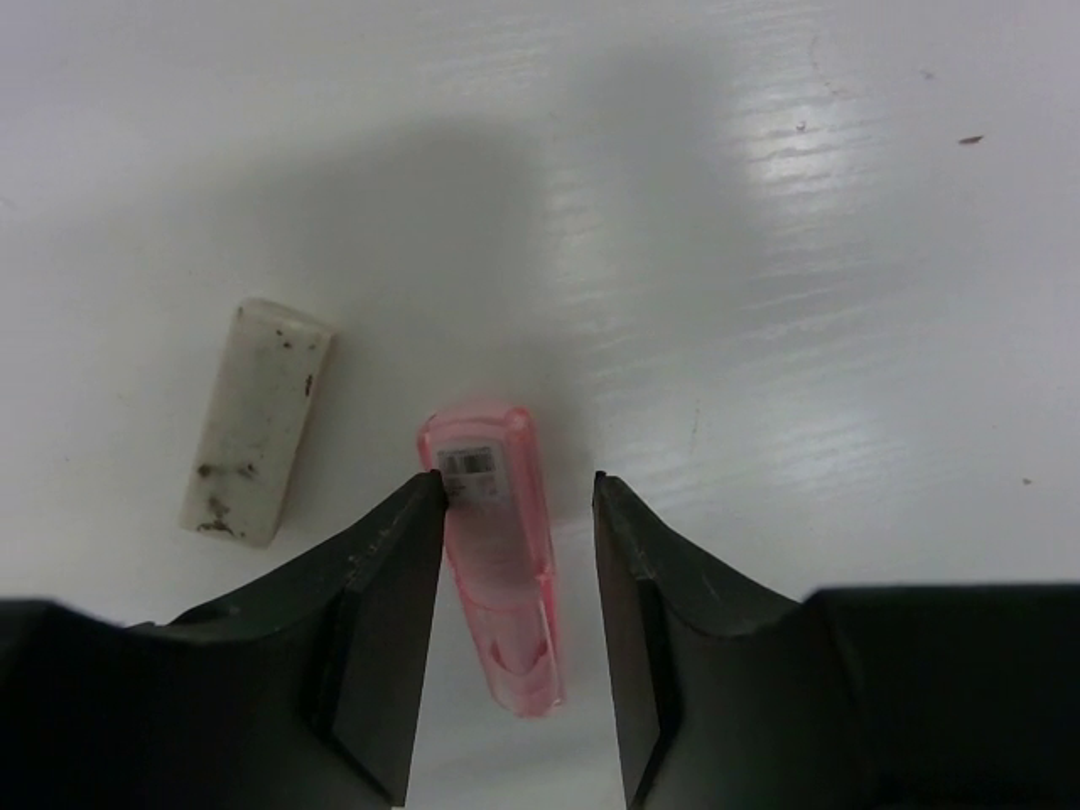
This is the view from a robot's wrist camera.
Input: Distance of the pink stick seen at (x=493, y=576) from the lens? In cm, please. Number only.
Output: 15.4
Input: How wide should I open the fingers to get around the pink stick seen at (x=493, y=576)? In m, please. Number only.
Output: 0.024
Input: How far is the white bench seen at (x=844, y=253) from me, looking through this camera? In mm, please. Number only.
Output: 154
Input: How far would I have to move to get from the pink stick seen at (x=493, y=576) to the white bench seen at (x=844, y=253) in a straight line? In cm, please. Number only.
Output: 11.2
